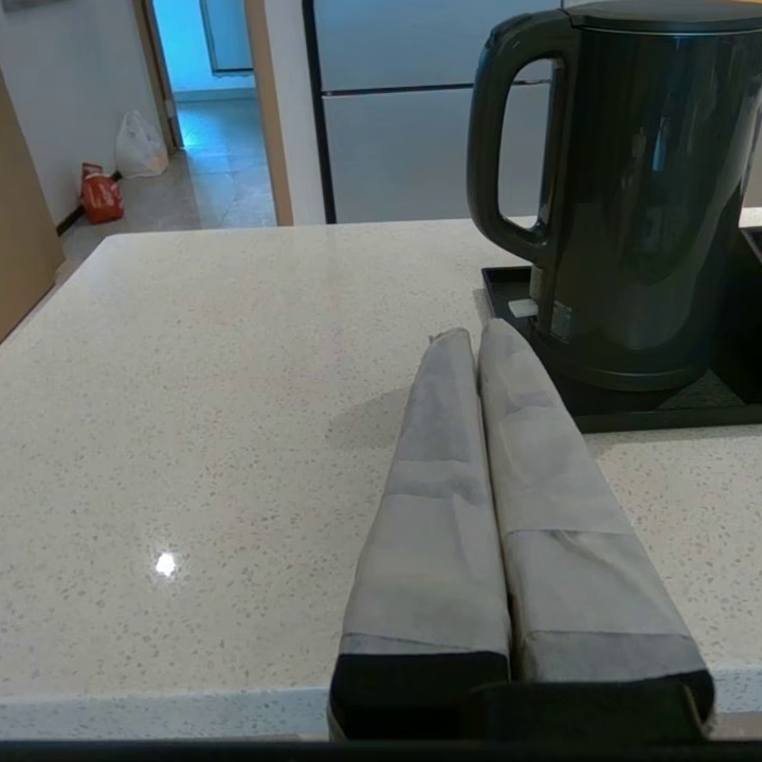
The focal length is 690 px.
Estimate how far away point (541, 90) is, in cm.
181.0
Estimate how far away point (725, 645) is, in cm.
33.6
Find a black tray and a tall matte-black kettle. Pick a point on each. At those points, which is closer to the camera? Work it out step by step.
Black tray: pixel (728, 398), depth: about 50.0 cm
Tall matte-black kettle: pixel (661, 61), depth: about 38.9 cm
Depths: 38.9 < 50.0
Closer: tall matte-black kettle
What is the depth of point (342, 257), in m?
0.733
